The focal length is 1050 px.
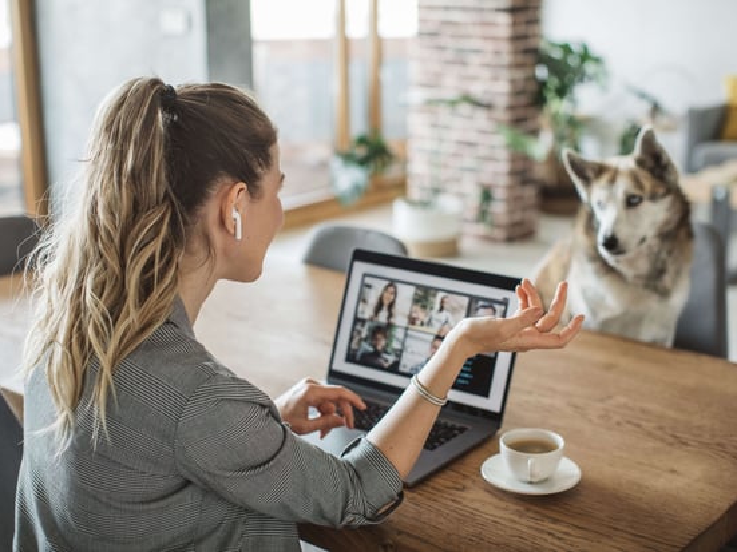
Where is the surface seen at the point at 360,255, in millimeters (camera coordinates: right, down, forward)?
(-14, -36, 1861)

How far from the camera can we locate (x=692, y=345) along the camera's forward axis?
2517 mm

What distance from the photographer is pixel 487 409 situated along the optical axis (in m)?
1.71

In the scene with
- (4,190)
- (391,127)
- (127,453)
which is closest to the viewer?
(127,453)

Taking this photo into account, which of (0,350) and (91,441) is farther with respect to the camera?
(0,350)

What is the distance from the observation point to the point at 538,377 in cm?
196

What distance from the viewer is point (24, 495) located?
1493 millimetres

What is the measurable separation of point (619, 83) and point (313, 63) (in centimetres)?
226

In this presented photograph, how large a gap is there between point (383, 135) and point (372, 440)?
592 cm

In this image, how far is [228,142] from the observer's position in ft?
4.45

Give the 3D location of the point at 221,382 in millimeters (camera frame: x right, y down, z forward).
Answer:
(-181, 132, 1290)

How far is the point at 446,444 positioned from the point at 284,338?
642 millimetres

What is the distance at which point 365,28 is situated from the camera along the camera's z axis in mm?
6918

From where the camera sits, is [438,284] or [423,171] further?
[423,171]

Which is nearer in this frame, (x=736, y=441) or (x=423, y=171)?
(x=736, y=441)

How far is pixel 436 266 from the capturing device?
178 centimetres

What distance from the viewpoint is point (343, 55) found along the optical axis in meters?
6.75

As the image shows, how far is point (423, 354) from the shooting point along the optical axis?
1792 millimetres

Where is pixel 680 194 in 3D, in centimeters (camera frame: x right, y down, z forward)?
(69, -18, 232)

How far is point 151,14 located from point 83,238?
3.96 m

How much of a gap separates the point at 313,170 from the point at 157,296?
5506 millimetres

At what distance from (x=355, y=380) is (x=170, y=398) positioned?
0.64 meters

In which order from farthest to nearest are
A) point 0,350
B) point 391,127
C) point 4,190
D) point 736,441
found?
point 391,127 > point 4,190 > point 0,350 > point 736,441
